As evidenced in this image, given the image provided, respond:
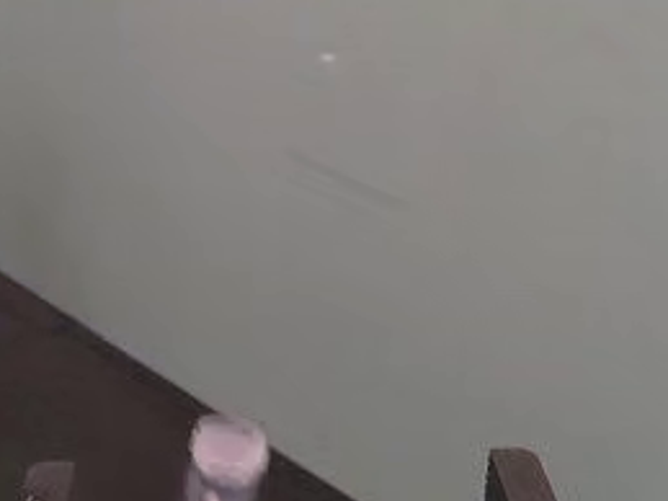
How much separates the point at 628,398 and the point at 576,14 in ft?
0.92

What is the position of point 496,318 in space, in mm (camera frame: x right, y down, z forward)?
(121, 49, 793)

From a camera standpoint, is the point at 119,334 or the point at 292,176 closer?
the point at 292,176

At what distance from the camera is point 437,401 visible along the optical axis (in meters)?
0.84

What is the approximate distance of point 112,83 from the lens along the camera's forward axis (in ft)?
2.84

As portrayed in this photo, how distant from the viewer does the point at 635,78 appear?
68.9 cm

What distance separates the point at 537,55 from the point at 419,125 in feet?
0.34

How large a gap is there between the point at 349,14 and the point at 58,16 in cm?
27.9

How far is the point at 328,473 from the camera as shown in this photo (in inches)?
35.75

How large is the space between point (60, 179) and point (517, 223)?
1.387ft

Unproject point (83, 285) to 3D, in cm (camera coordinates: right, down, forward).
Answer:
(-23.8, 3.2, 95.7)

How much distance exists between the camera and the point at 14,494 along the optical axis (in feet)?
1.27

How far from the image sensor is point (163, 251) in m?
0.90

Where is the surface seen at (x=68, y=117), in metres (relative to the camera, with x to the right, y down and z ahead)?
(-0.241, -0.120, 0.898)

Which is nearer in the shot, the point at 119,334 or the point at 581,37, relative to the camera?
the point at 581,37

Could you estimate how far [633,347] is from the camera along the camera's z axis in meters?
0.76

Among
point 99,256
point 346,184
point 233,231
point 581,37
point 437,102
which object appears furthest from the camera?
point 99,256

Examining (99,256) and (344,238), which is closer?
(344,238)

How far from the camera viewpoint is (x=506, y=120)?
73.7cm

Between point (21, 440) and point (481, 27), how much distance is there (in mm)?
453

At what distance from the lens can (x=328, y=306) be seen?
85.1cm

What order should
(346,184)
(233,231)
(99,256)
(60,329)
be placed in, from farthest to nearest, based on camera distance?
(99,256) → (233,231) → (346,184) → (60,329)

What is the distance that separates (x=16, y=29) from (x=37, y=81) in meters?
0.05
